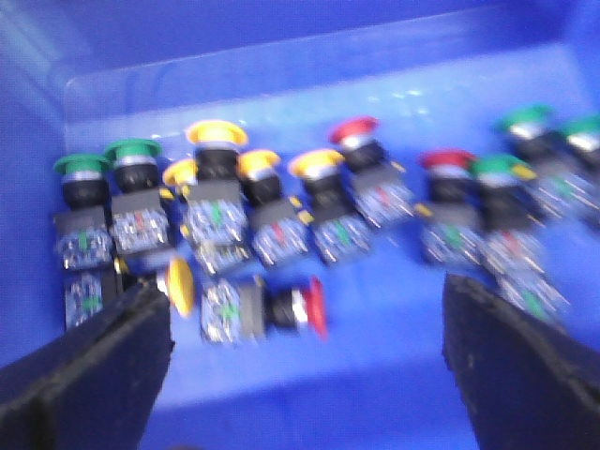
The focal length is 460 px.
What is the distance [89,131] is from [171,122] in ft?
0.203

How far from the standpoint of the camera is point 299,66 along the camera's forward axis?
371 mm

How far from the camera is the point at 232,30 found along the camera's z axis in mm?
353

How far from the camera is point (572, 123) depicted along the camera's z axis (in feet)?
1.050

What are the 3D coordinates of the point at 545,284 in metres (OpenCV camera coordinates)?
(0.153, 0.050, 0.290)

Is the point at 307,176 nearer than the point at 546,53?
Yes

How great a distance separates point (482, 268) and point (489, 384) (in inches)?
9.14

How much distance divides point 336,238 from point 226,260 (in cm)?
7.4

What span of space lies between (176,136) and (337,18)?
0.155 meters

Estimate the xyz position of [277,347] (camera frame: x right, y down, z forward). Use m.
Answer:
(-0.015, 0.097, 0.313)

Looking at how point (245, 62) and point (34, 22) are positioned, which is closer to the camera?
point (34, 22)

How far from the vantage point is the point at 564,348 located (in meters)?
0.076

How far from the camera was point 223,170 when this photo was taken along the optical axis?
29.2 centimetres

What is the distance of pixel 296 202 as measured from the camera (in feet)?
1.031

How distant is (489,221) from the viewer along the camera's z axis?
304mm

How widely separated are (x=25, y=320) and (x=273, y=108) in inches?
8.61

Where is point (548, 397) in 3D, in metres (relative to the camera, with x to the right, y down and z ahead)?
(0.039, 0.030, 0.072)

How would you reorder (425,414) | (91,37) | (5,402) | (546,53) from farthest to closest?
(546,53), (91,37), (425,414), (5,402)

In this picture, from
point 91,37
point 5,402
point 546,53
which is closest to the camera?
point 5,402

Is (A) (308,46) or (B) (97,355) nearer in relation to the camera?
(B) (97,355)

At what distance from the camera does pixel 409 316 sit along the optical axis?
12.47 inches

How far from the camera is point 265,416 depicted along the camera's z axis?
30.3cm

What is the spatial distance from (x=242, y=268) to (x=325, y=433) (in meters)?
0.119
